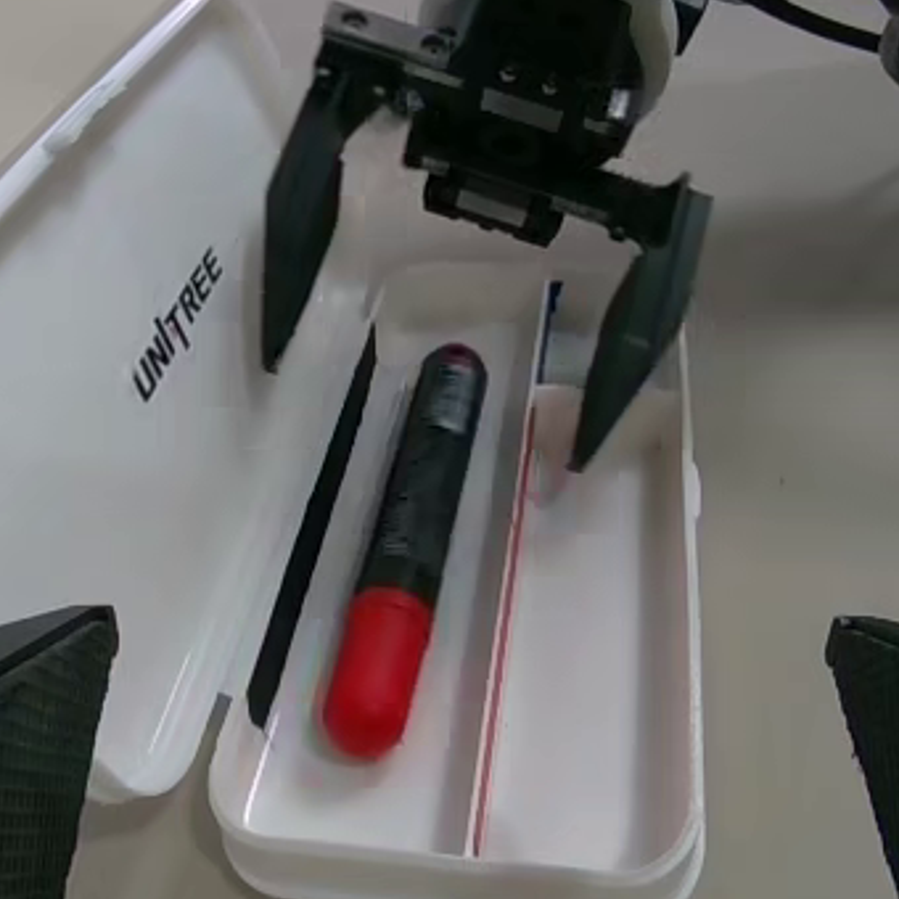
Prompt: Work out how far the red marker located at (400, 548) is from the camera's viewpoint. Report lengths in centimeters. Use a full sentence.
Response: Along the camera's viewing axis, the red marker located at (400, 548) is 22.9 cm out.

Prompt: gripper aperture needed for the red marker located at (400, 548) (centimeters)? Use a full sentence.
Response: A gripper closing on the red marker located at (400, 548) needs an opening of about 1.7 cm.

